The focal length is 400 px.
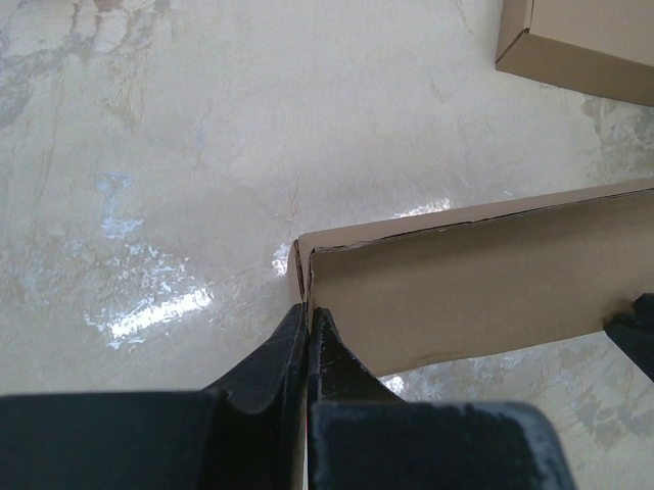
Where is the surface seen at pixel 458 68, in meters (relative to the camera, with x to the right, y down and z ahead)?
(0.120, -0.173, 0.382)

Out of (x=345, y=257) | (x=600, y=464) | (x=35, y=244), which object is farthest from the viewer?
(x=600, y=464)

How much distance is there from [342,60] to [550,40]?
18.1 cm

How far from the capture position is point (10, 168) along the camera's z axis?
321 millimetres

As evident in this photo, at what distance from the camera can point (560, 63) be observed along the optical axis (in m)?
0.36

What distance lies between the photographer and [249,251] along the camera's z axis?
33.7 cm

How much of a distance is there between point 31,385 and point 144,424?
362 millimetres

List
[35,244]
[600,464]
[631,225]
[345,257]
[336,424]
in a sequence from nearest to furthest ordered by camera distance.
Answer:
1. [336,424]
2. [345,257]
3. [631,225]
4. [35,244]
5. [600,464]

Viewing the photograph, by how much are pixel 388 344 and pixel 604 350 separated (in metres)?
0.31

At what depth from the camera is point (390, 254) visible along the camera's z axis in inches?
6.55

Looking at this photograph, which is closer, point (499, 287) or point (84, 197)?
point (499, 287)

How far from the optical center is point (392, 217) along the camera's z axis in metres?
0.36

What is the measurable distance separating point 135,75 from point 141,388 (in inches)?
10.42

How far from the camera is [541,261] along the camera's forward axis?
0.18 metres

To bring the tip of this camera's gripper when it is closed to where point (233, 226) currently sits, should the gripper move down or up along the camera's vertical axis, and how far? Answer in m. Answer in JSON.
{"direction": "up", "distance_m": 0.043}

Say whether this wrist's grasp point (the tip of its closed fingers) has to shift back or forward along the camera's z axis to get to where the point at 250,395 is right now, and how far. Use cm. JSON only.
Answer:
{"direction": "back", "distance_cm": 7.8}

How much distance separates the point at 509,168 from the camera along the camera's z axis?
376mm

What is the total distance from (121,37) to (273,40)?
13.2 cm

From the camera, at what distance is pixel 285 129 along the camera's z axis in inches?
13.92

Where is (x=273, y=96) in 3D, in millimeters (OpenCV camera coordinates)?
(-54, -136, 356)

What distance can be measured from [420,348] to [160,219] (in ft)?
0.84

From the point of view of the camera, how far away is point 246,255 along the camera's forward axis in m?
0.34

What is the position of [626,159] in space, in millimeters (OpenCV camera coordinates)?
(293, -88, 393)

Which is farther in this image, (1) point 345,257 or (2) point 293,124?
(2) point 293,124

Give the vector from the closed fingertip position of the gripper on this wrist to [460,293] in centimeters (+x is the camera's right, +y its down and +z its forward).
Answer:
(6.2, -0.5, 2.0)

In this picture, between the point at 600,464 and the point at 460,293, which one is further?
the point at 600,464

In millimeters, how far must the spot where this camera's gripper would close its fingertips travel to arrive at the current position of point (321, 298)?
11
